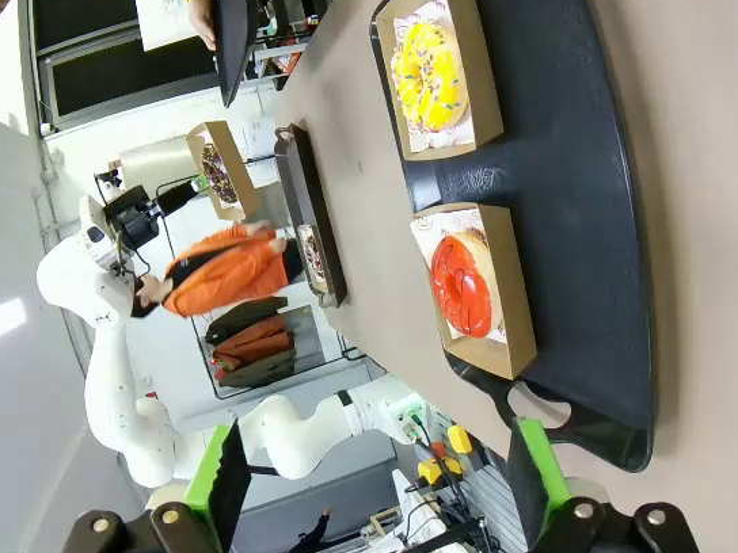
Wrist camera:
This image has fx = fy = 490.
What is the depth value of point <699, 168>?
0.21 metres
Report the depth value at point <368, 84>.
0.58 metres
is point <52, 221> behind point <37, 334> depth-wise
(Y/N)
Y
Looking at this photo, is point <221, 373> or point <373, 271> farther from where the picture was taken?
Point <221, 373>
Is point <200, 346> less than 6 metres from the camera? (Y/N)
Y
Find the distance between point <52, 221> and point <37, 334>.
1.30 metres
